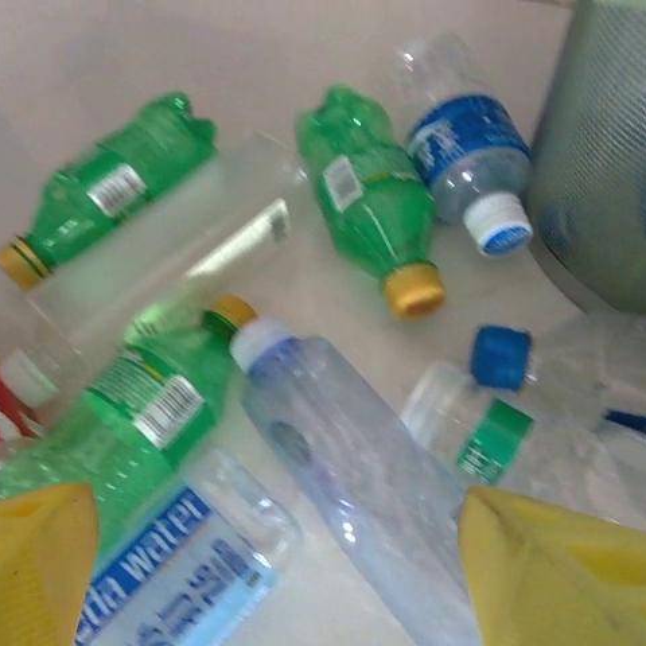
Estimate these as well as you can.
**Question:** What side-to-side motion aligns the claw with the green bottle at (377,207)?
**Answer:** Right: 5.2 cm

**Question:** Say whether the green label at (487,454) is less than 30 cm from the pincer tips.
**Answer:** Yes

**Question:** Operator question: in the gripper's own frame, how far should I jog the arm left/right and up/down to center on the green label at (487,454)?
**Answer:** Right: 8.8 cm; down: 7.5 cm

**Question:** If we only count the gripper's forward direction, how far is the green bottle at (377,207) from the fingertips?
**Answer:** 20.8 cm

